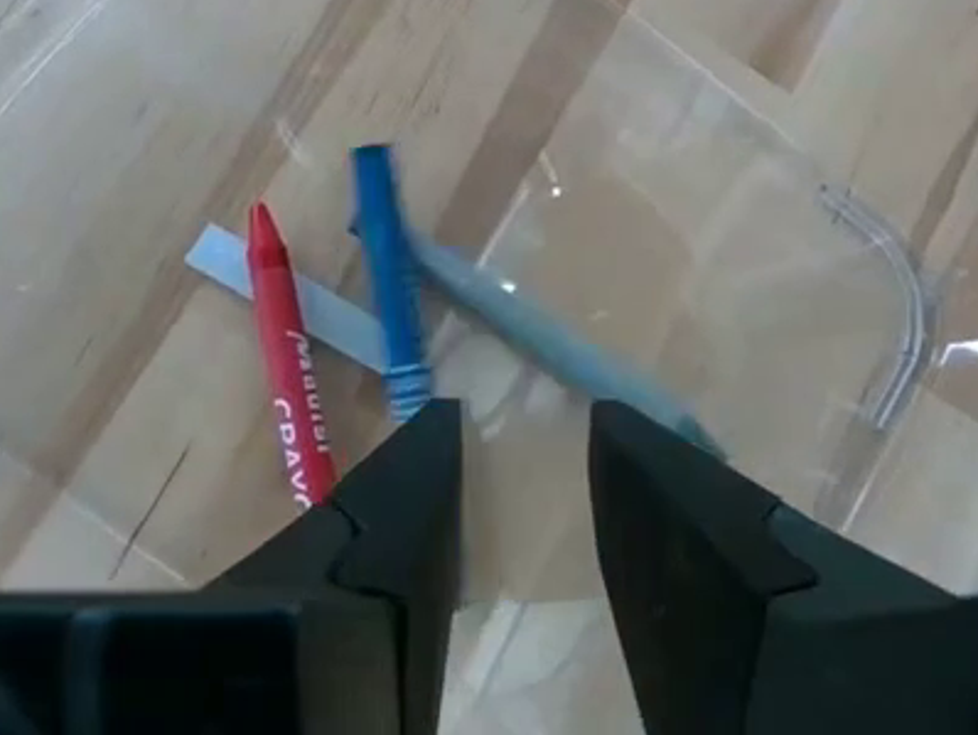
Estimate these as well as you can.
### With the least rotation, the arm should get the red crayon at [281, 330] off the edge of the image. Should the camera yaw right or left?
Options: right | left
right

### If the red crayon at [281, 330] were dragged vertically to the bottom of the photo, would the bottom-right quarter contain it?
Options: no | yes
no

